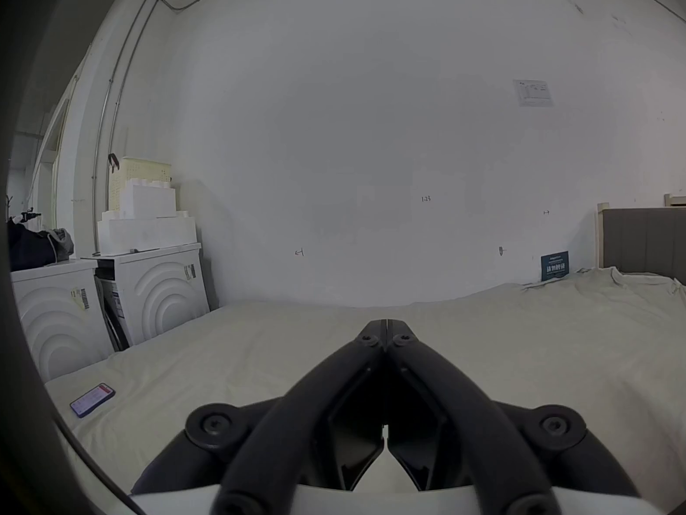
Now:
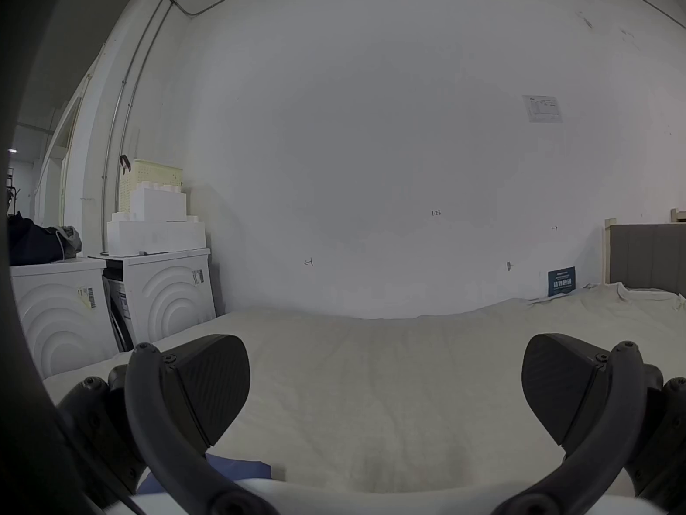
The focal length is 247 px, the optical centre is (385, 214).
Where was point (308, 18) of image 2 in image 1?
[294, 7]
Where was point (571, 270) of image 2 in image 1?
[564, 255]
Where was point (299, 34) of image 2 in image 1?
[284, 24]
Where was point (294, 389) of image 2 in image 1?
[286, 380]
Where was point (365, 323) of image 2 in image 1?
[357, 311]
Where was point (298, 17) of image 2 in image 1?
[283, 7]
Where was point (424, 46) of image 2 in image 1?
[411, 32]
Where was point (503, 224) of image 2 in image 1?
[494, 209]
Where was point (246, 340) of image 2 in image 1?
[238, 333]
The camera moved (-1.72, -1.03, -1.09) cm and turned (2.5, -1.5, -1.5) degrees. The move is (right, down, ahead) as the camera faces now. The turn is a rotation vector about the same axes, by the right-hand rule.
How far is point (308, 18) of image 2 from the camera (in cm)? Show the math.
In image 1: (294, 7)
Lens distortion: too large to triangulate
Estimated depth ≈ 127.4 cm
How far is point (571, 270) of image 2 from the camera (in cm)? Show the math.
In image 1: (564, 255)
Lens distortion: too large to triangulate
Estimated depth ≈ 103.6 cm
